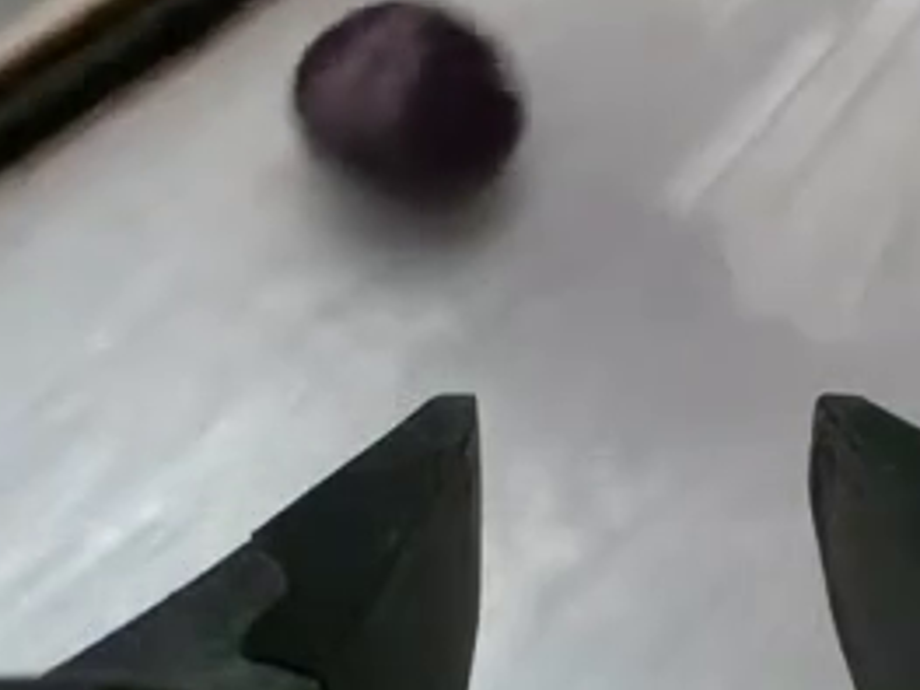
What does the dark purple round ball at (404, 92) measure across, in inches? Maybe 2.5 in.
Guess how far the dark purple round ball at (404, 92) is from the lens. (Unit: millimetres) Roughly 317 mm.
